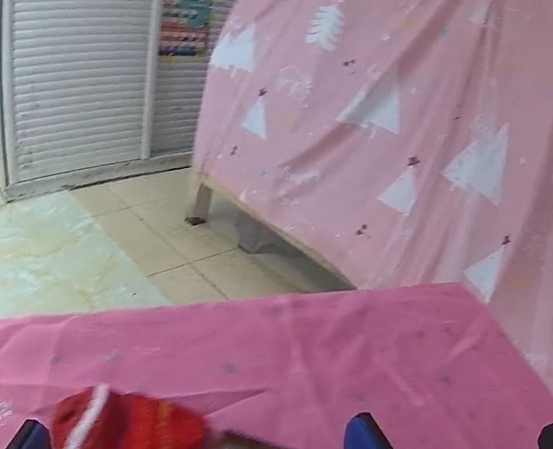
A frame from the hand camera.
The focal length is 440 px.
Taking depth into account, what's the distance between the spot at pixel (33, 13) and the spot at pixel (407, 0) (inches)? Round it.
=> About 56 inches.
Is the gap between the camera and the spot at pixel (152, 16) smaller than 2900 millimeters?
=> yes
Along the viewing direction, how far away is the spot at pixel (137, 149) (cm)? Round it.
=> 222 centimeters or so.
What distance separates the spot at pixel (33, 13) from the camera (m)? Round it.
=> Around 1.49 meters.
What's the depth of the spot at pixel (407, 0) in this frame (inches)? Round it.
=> It's about 46 inches away.
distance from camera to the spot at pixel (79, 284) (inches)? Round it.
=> The spot at pixel (79, 284) sits about 56 inches away.
